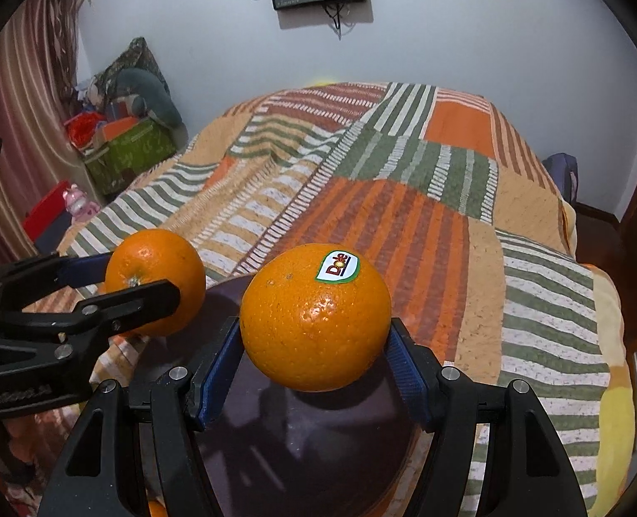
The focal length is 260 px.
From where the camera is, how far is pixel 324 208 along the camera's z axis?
0.259 m

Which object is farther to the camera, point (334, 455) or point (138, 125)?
point (138, 125)

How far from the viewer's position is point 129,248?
0.111 m

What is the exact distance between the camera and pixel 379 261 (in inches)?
8.13

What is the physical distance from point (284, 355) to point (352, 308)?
0.094 ft

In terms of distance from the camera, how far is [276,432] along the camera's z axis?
126mm

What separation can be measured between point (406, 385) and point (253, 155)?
1.165 ft

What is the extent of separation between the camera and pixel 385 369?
0.137 meters

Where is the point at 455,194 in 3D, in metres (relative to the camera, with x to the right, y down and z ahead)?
(0.157, -0.073, 0.259)

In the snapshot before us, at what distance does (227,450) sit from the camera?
0.117 meters

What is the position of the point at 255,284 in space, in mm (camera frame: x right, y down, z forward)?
(-25, 11, 101)

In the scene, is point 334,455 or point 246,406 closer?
point 334,455

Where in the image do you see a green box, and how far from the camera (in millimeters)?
[130, 156], 1020 millimeters

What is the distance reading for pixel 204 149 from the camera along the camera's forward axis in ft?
1.335

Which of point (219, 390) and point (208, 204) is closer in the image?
point (219, 390)

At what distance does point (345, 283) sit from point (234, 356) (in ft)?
0.175

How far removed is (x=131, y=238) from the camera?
0.380ft

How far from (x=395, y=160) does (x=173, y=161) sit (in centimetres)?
38.2
